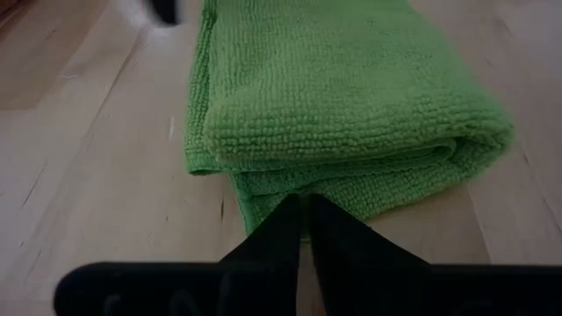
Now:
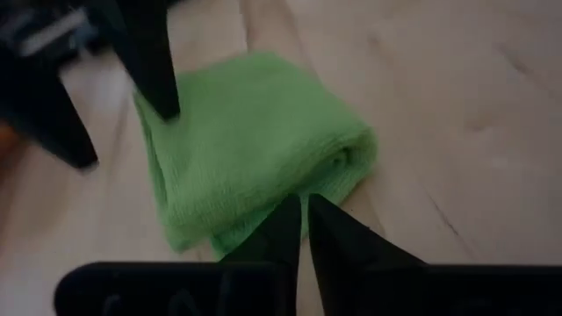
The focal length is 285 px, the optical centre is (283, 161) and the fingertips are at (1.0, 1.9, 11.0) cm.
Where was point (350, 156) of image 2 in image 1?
[457, 151]
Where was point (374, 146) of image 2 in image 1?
[505, 148]
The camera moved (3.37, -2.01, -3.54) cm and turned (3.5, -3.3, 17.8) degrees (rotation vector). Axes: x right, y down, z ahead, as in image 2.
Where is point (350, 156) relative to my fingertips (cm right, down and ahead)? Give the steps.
Match in image 1: (457, 151)
Lens distortion: small
With the camera's turn undone = (457, 151) rotated by (-3.5, 3.3, -17.8) degrees = (470, 111)
Shift in x = 470 - 350 = 120 px
Pixels from centre = 470 - 283 = 187 px
Depth = (focal length × move right - pixels from centre × move ahead) / shift = (285 × 3.37 - 187 × (-3.54)) / 120 = (960.45 - (-661.98)) / 120 = 1622.43 / 120 = 13.5 cm
Right of the camera = (x - centre x) × depth / focal length = (350 - 283) × 13.5 / 285 = 3.2 cm
Down from the camera = (y - centre y) × depth / focal length = (156 - 161) × 13.5 / 285 = -0.2 cm
Offset = (right, down, depth) - fingertips = (3.2, -0.2, 13.5) - (1.0, 1.9, 11.0) = (2.2, -2.1, 2.5) cm
Between the fingers? no
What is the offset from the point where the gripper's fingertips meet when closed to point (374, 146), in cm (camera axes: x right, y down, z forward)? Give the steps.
Match in image 1: (505, 148)
Lens distortion: small
With the camera's turn undone = (505, 148) rotated by (-3.5, 3.3, -17.8) degrees = (518, 93)
Shift in x = 518 - 374 = 144 px
Pixels from centre = 518 - 283 = 235 px
Depth = (focal length × move right - pixels from centre × move ahead) / shift = (285 × 3.37 - 235 × (-3.54)) / 144 = (960.45 - (-831.9)) / 144 = 1792.35 / 144 = 12.4 cm
Right of the camera = (x - centre x) × depth / focal length = (374 - 283) × 12.4 / 285 = 4.0 cm
Down from the camera = (y - centre y) × depth / focal length = (146 - 161) × 12.4 / 285 = -0.7 cm
Offset = (right, down, depth) - fingertips = (4.0, -0.7, 12.4) - (1.0, 1.9, 11.0) = (3.0, -2.6, 1.4) cm
Between the fingers? no
